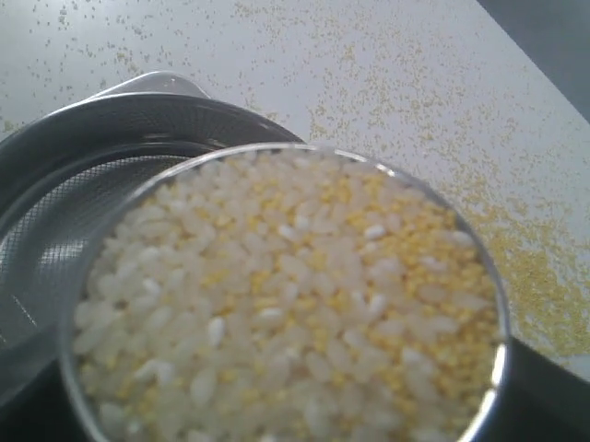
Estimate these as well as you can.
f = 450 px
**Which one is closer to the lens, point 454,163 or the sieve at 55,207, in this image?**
sieve at 55,207

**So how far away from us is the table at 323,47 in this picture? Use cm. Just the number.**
45.3

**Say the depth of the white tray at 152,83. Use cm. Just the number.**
32.6

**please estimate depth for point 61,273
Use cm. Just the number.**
25.5

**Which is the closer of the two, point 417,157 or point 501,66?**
point 417,157

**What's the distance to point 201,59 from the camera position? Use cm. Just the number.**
39.2

